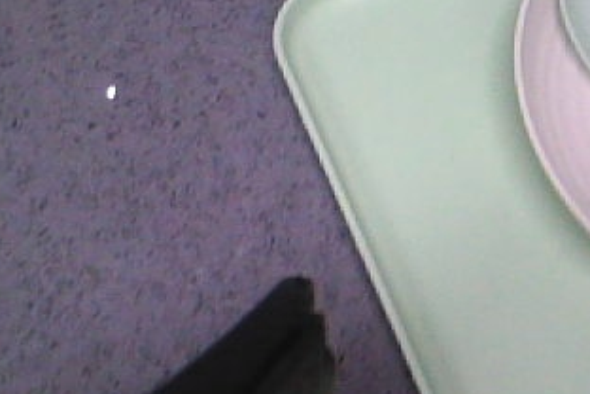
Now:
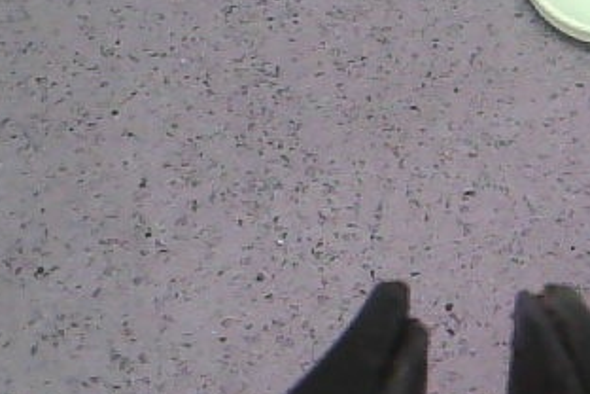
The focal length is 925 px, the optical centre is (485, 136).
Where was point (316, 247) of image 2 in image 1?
out of view
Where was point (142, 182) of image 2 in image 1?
out of view
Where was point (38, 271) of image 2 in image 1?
out of view
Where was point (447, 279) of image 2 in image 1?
out of view
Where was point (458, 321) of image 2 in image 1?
out of view
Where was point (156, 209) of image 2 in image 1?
out of view
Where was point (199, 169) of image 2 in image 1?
out of view
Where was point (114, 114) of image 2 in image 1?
out of view
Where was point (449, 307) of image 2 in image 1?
out of view
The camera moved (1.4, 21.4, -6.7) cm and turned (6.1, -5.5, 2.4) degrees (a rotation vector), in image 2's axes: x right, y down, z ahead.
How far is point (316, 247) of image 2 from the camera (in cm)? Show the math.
In image 1: out of view, so can't triangulate
Depth ≈ 29.9 cm
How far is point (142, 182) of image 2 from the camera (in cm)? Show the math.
In image 1: out of view, so can't triangulate
Depth ≈ 31.2 cm
